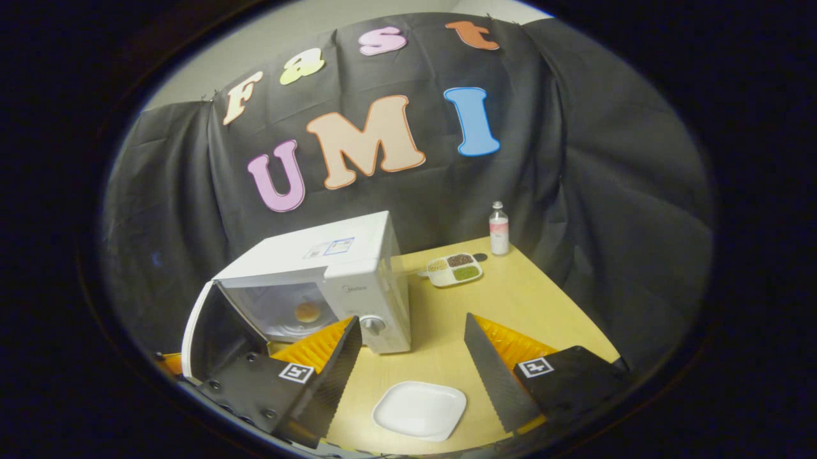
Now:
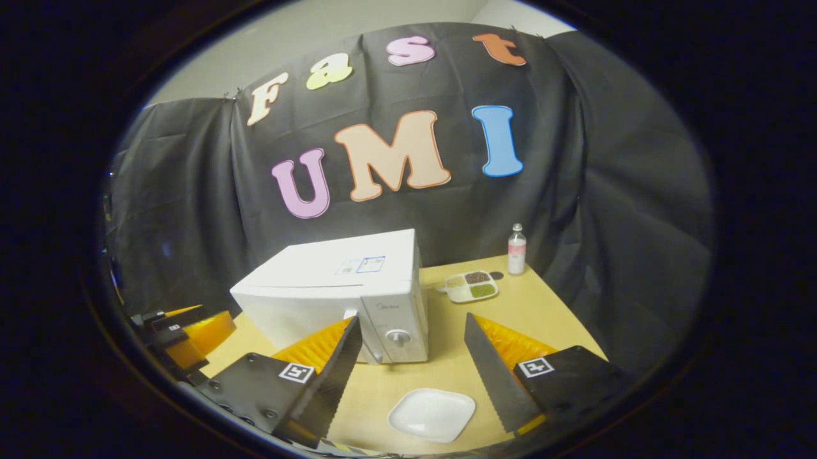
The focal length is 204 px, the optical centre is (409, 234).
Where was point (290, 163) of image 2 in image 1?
[264, 157]
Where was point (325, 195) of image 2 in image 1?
[300, 186]
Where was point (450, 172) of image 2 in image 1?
[424, 154]
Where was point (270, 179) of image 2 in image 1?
[246, 175]
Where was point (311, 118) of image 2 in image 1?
[284, 112]
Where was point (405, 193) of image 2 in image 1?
[380, 178]
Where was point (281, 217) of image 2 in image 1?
[259, 213]
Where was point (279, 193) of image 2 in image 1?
[255, 188]
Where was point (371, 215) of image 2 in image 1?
[348, 203]
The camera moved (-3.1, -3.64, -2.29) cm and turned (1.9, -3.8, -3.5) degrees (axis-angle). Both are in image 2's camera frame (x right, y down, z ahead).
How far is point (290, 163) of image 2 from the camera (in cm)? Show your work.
Same point in image 1: (264, 157)
Lens distortion: too large to triangulate
Depth ≈ 69.1 cm
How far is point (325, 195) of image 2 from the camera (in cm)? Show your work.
Same point in image 1: (300, 186)
Lens distortion: too large to triangulate
Depth ≈ 73.3 cm
